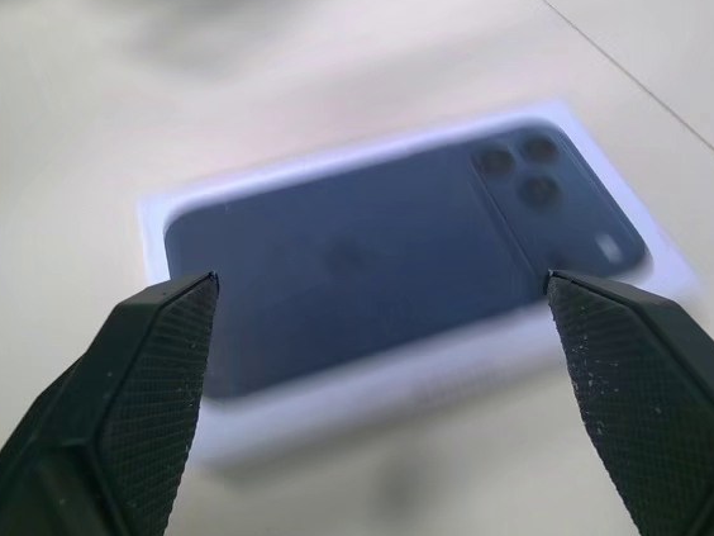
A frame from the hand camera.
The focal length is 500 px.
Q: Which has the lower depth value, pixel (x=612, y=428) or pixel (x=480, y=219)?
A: Pixel (x=612, y=428)
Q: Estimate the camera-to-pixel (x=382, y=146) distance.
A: Approx. 19.4 centimeters
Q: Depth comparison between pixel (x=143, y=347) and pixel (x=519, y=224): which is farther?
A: Pixel (x=519, y=224)
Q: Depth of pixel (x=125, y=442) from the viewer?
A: Approx. 6.1 centimeters
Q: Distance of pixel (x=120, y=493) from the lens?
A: Approx. 6.0 centimeters
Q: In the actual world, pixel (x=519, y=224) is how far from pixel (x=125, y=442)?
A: Approx. 14.5 centimeters
